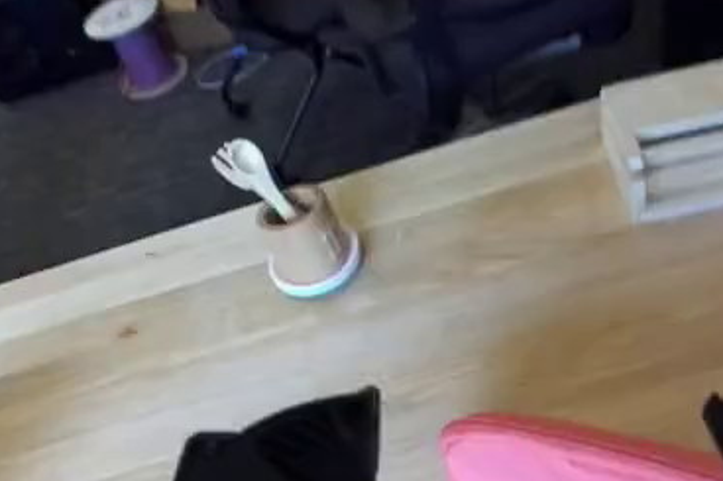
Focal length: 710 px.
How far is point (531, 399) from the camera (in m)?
0.460
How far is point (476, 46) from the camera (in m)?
1.383
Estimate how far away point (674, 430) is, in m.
0.421
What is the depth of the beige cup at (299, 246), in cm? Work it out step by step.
Physical span ≈ 6.4 cm
Opposite edges: (269, 265), (338, 223)
Apparent span = √((338 − 269)² + (265 − 223)²) = 81 px
Distance from the camera = focal length × physical span ÷ apparent span = 710 × 6.4 ÷ 81 = 56.1 cm
